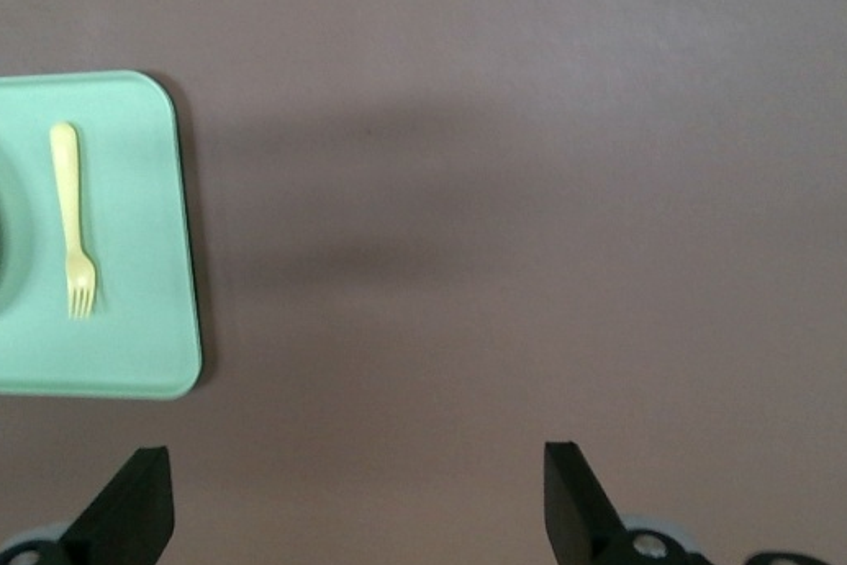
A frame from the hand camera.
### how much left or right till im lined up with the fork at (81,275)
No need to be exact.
left 10 inches

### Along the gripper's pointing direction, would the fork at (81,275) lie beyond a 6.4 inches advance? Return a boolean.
true

